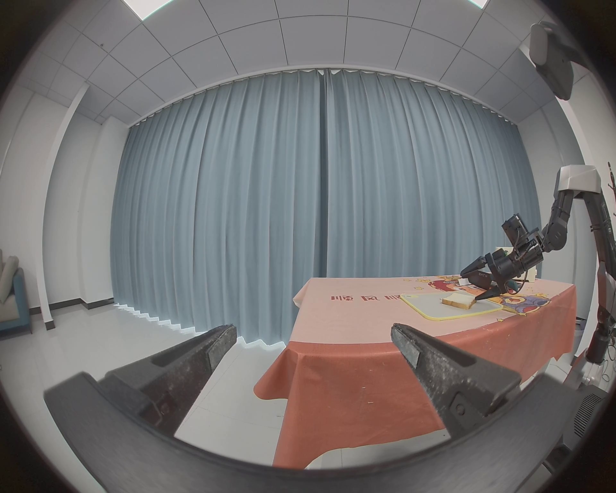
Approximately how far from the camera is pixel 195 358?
2.31 inches

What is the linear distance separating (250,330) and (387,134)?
2173mm

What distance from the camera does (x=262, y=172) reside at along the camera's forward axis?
1.342 meters

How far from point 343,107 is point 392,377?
1.882 m

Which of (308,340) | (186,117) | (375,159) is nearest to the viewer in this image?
(308,340)

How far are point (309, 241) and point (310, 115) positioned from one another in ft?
3.856

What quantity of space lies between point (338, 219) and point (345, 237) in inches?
5.86

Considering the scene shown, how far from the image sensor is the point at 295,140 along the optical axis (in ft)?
4.247

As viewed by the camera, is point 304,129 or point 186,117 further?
point 186,117

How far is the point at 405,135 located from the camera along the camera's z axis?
125.7 cm

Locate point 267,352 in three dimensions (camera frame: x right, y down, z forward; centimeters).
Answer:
(-33.9, 90.3, 124.7)

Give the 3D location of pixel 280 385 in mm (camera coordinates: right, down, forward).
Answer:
(-45, 230, 224)

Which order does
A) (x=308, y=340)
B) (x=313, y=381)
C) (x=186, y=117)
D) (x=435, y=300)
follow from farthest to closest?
(x=186, y=117)
(x=435, y=300)
(x=308, y=340)
(x=313, y=381)

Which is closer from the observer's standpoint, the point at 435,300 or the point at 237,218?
the point at 435,300

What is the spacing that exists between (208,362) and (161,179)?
7.373ft

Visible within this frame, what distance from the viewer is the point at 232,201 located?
1375mm

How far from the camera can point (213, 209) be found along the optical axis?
54.26 inches

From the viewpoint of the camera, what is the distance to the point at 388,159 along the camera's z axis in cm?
126.5

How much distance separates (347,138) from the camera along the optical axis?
4.220ft

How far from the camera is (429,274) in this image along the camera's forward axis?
1238 mm

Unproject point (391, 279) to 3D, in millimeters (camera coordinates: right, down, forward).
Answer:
(387, 157, 718)

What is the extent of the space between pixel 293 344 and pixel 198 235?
1.539 metres

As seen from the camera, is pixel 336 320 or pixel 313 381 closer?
pixel 313 381
